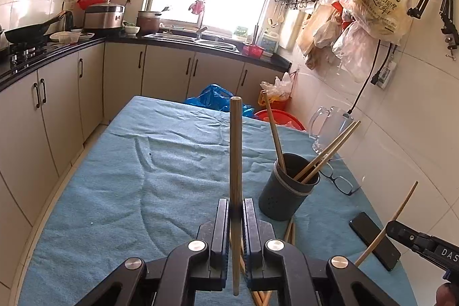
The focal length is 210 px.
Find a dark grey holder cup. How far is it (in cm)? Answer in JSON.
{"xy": [283, 195], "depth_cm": 32.7}
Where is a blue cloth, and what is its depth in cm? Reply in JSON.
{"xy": [152, 178], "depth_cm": 35.1}
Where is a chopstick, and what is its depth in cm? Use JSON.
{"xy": [378, 239], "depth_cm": 18.5}
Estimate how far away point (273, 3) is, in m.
1.558
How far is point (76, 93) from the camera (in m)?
0.986
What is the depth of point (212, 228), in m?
0.090
